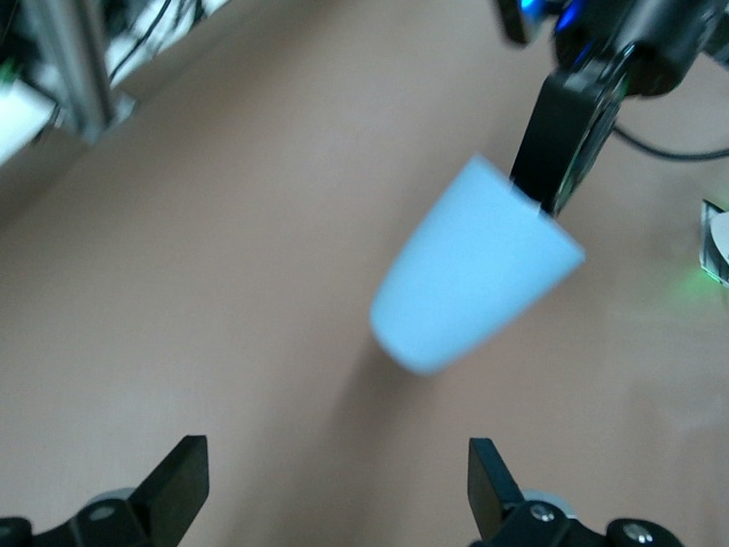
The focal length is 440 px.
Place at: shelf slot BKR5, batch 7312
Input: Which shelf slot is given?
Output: BKR5
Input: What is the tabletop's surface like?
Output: Smooth and plain, with a soft sheen
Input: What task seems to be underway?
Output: Robot grippers appear to be handling or passing a cup.
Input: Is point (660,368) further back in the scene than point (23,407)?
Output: yes
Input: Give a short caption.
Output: Robot gripper holding a cup above a table
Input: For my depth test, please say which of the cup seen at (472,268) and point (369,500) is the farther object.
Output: point (369,500)
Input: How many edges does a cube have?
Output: A cube has twelve edges.
